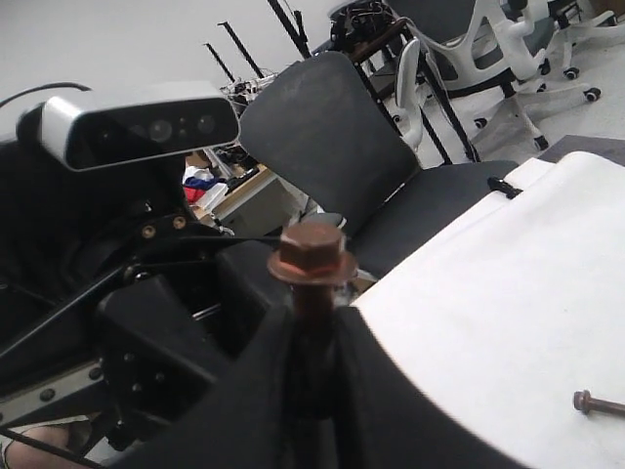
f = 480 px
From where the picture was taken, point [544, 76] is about 9 feet away.
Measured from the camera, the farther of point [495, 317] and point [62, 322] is point [495, 317].
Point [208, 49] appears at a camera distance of 13 feet.
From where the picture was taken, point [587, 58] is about 9 feet away.
